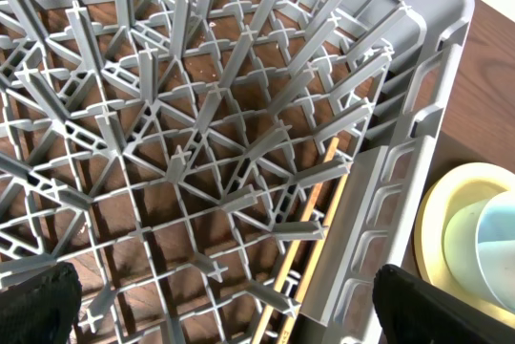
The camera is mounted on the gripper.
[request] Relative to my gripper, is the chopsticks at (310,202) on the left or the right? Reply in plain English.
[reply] To line up with the chopsticks at (310,202), the gripper must shift right.
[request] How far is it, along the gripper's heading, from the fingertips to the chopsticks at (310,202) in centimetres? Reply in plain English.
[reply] Only counting the approach direction, the chopsticks at (310,202) is forward of the fingertip plane by 17.7 cm.
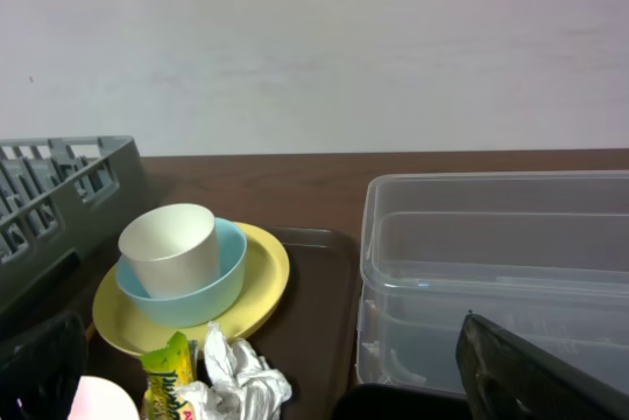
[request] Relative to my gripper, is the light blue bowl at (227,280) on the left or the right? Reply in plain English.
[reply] To line up with the light blue bowl at (227,280), the gripper must shift left.
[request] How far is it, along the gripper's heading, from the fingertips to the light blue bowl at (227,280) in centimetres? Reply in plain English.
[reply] Only counting the approach direction, the light blue bowl at (227,280) is forward of the fingertip plane by 18.5 cm.
